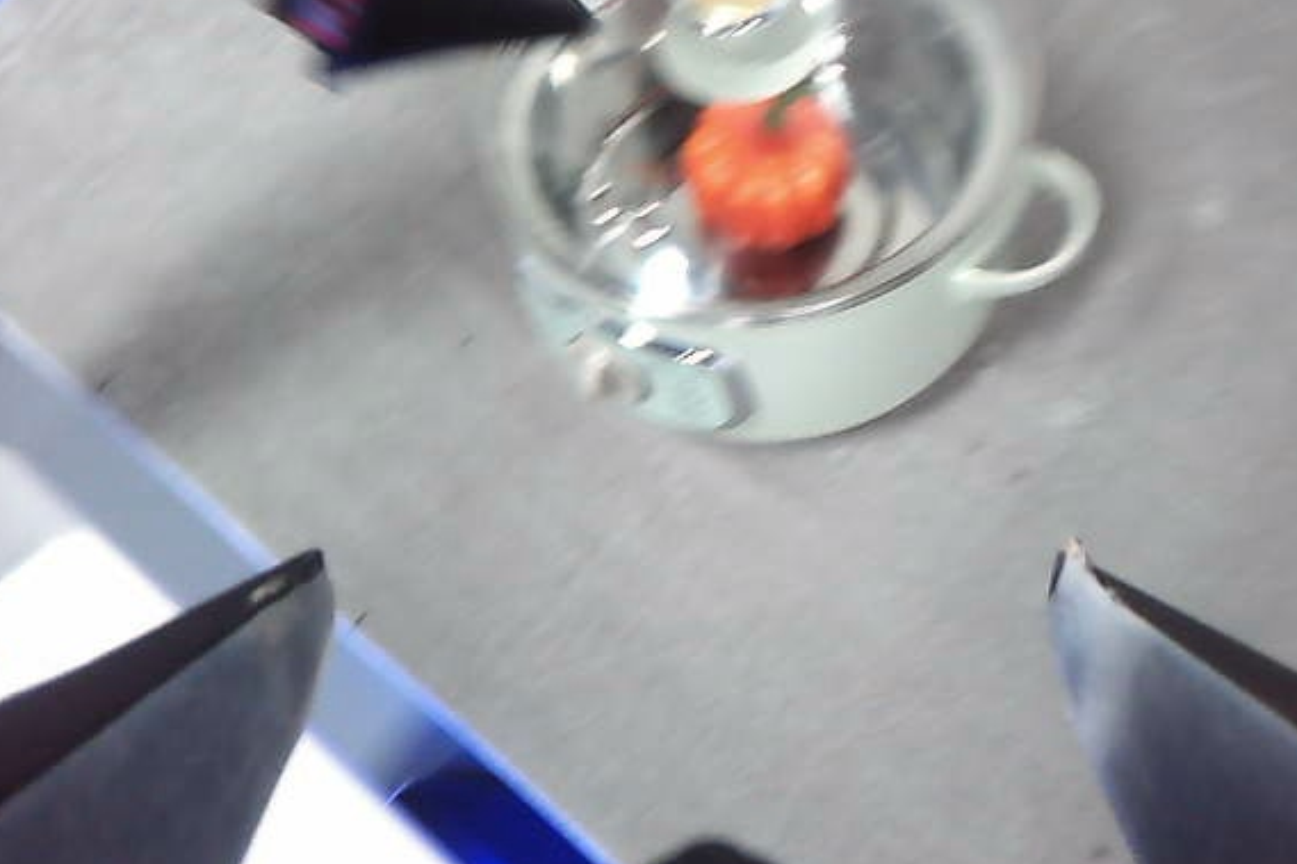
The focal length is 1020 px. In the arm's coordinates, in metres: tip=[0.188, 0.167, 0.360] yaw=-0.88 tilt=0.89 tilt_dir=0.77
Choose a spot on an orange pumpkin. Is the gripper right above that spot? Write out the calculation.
Orange pumpkin: at (762, 172)
Going straight down, the gripper lands at: (766, 846)
Error right in the image ≈ 0.009 m
Error up in the image ≈ 0.270 m
Image right, in the arm's axes = (cos(yaw), sin(yaw)) = (cos(-0.88), sin(-0.88)) = (0.637, -0.771)
Image up, in the arm's axes = (-sin(yaw), cos(yaw)) = (0.771, 0.637)
Move = error right * image right + error up * image up = 0.009 * (0.637, -0.771) + 0.270 * (0.771, 0.637) = (0.214, 0.165) m
New position = tip + move = (0.188, 0.167) + (0.214, 0.165) = (0.402, 0.332) m
Length of the move = sqrt(0.214^2 + 0.165^2) = 0.270 m
Lined up (within 0.02 m)? 0.270 >= 0.02, so no
